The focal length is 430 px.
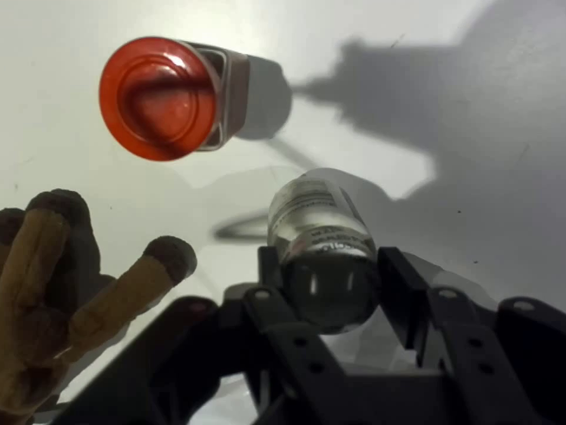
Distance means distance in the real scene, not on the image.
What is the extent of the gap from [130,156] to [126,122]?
12.3 centimetres

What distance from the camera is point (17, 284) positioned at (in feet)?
0.759

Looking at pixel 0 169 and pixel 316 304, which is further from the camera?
pixel 0 169

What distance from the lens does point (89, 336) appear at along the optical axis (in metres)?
0.241

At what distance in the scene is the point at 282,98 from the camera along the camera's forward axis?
0.258m

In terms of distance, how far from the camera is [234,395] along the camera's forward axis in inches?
10.98

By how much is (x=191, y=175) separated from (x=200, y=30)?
3.39 inches

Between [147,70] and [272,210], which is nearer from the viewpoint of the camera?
[147,70]

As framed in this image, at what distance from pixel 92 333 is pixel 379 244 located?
0.601 feet

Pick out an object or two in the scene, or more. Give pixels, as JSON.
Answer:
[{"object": "small clear bottle", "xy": [317, 218]}]

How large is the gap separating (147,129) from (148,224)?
0.141m

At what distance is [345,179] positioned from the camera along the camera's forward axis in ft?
0.890

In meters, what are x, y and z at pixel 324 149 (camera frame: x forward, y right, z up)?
(0.266, 0.025, 0.038)

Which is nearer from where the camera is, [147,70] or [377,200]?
[147,70]

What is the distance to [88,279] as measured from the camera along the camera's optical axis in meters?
0.300

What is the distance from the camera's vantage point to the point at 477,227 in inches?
10.91

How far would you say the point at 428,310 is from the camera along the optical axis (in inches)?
4.89

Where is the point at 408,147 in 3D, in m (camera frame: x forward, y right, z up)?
(0.264, 0.074, 0.038)
